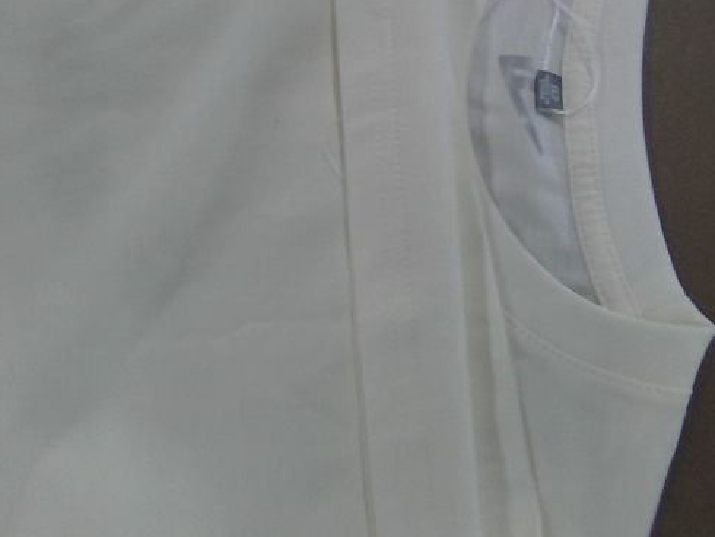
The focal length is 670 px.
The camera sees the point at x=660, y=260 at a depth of twenty-three centimetres.
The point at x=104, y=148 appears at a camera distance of twenty-five centimetres.
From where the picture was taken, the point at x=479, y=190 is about twenty-four centimetres away.
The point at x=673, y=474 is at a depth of twenty-two centimetres.
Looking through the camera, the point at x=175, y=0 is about twenty-five centimetres away.
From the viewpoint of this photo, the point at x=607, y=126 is twenty-three centimetres away.
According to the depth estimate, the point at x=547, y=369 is twenty-three centimetres from the camera.
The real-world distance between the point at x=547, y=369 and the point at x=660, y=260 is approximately five centimetres.
